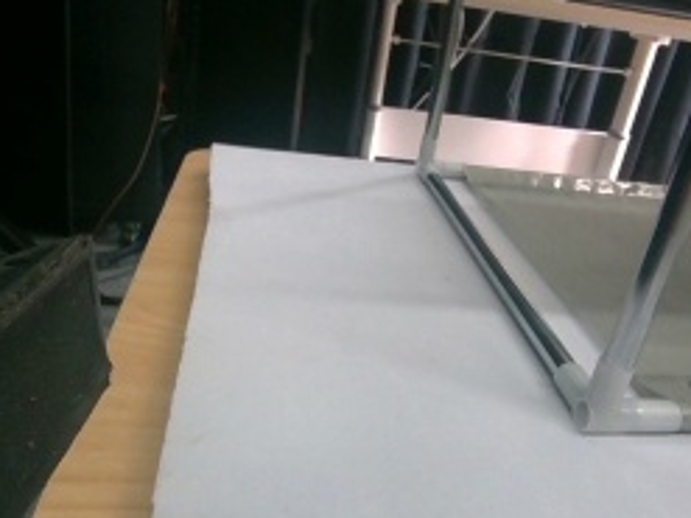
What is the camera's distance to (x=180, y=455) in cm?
17.3

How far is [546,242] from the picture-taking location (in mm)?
352

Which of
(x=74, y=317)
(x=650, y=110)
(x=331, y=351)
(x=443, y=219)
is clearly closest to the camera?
(x=74, y=317)

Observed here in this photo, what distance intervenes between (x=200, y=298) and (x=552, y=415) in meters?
0.142

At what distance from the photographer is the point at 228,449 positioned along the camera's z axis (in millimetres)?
177

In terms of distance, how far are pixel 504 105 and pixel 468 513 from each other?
7.125 ft

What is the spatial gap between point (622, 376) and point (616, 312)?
0.314 ft

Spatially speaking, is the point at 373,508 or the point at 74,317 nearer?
the point at 74,317

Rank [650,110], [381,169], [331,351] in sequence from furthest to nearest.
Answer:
1. [650,110]
2. [381,169]
3. [331,351]

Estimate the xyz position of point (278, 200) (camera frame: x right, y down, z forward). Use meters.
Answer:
(-0.040, -0.035, 0.360)

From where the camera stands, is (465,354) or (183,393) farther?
(465,354)

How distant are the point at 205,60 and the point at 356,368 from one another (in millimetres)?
1971

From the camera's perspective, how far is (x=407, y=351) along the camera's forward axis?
236 mm

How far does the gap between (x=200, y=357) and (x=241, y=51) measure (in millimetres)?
1944

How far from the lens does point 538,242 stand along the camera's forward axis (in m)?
0.350

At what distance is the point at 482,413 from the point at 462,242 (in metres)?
0.148

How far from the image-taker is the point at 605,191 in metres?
0.452

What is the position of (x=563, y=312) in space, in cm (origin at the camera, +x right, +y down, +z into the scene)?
(10.0, 2.4, 27.8)

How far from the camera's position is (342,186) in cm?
39.5

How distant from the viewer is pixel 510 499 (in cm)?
17.5

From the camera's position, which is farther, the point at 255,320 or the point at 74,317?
the point at 255,320

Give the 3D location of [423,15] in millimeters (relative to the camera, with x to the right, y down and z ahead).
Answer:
(263, -815, 2006)

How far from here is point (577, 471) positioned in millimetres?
189
